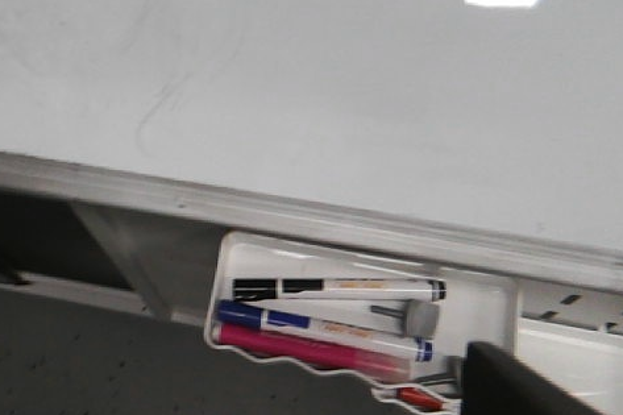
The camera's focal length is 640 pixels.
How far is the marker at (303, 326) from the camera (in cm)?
42.2
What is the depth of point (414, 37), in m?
0.257
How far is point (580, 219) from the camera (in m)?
0.274
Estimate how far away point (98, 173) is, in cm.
32.3
